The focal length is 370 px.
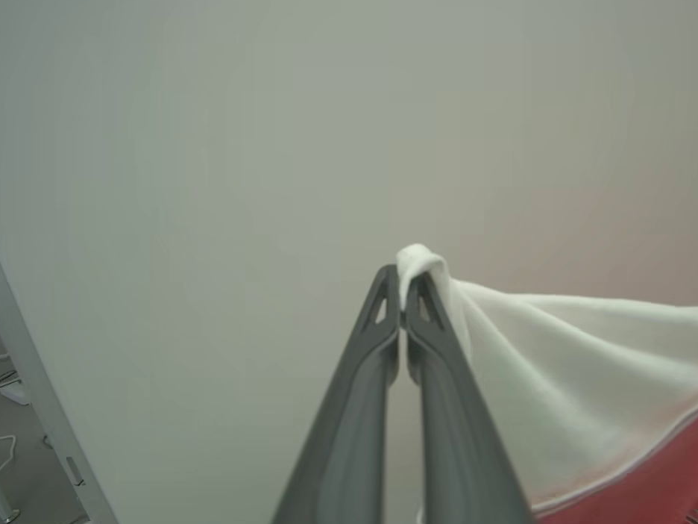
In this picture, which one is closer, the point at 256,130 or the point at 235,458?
the point at 256,130

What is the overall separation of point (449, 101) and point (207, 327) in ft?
0.704

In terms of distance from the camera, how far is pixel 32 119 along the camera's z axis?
225mm

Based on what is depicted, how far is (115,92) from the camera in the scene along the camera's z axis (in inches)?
8.61

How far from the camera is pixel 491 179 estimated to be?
0.221 metres

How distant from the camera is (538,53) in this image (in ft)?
0.654

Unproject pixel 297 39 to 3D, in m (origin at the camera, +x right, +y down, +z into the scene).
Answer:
(-0.029, -0.127, 0.205)

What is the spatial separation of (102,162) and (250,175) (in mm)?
89

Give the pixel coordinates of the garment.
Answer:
(582, 369)

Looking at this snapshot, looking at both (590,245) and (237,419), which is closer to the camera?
(590,245)

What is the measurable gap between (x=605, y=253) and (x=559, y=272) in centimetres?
3.4

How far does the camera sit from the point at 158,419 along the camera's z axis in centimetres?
28.1

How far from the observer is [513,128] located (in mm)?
212

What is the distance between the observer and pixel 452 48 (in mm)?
202

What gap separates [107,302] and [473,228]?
0.247m

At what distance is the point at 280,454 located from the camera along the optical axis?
286 mm

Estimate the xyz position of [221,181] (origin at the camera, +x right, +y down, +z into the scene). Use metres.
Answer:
(-0.077, -0.050, 0.229)

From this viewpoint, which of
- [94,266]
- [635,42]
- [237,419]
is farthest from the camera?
[237,419]
